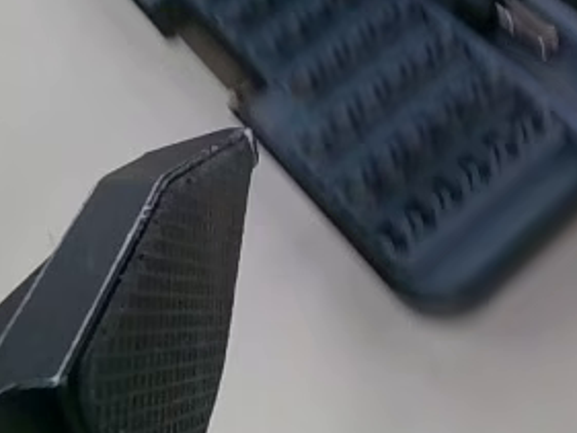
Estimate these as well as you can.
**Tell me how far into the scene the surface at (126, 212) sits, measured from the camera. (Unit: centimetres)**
7.5

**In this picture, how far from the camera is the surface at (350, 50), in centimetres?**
20.6

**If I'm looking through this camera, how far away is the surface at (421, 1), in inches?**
8.1

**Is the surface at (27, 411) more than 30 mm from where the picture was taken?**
Yes.

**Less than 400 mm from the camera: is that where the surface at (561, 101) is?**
Yes.

